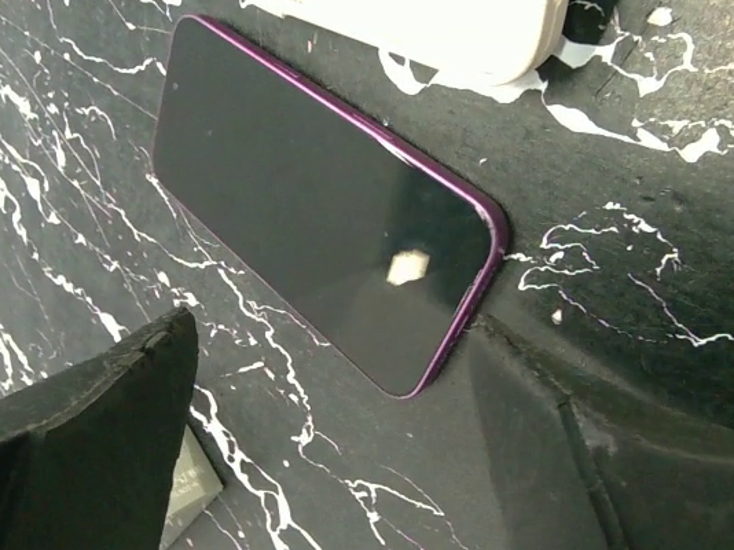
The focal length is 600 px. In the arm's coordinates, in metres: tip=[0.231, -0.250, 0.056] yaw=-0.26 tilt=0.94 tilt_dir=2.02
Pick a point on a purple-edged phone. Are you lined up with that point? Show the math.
Purple-edged phone: pixel (325, 263)
Where the gripper would land if lowered vertically: (414, 293)
Offset right in the picture ≈ -0.038 m
Offset up in the picture ≈ 0.002 m
Picture right, in the arm's axes = (cos(yaw), sin(yaw)) = (cos(-0.26), sin(-0.26)) = (0.966, -0.257)
Picture up, in the arm's axes = (-sin(yaw), cos(yaw)) = (0.257, 0.966)
Move = offset right × picture right + offset up × picture up = -0.038 × (0.966, -0.257) + 0.002 × (0.257, 0.966) = (-0.036, 0.012) m
New position = tip + move = (0.231, -0.250) + (-0.036, 0.012) = (0.195, -0.238) m
Length of the move = √((-0.036)² + 0.012²) = 0.038 m
Lined up (within 0.02 m)? 0.038 ≥ 0.02, so no
